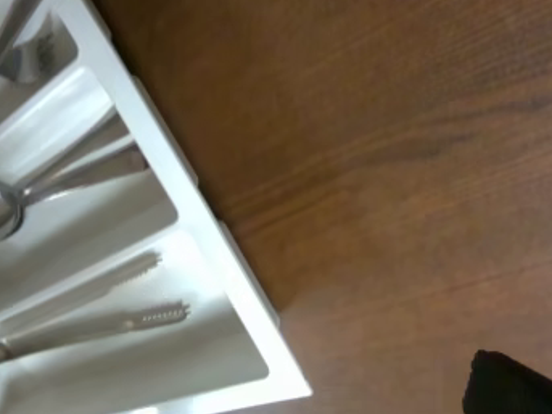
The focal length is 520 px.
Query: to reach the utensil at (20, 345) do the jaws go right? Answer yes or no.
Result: No.
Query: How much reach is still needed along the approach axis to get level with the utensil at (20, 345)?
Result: Approximately 11.0 in.
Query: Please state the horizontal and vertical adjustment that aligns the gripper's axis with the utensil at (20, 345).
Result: 6.7 in to the left; 9.6 in down.
